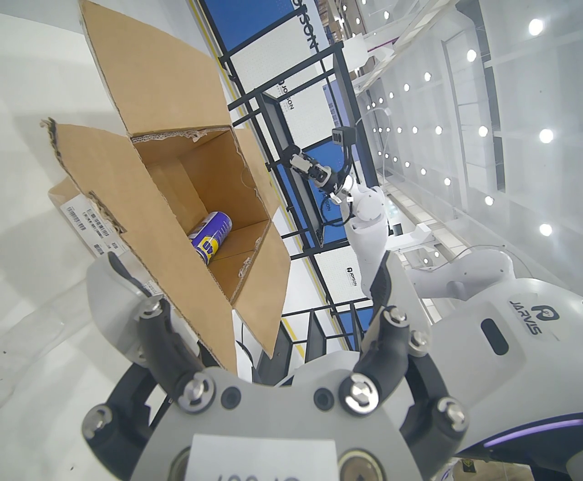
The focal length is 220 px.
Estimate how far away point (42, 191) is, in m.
0.253
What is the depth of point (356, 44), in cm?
350.2
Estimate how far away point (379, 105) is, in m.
5.357
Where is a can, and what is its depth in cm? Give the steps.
Pixel: (210, 235)
Opposite edges: (198, 227), (222, 244)
Size in the image = sqrt((222 - 198)^2 + (244 - 227)^2) = 29 px
Actual size ≈ 6.1 cm
Distance = focal length * actual size / size in the image = 220 * 6.1 / 29 = 46.3 cm
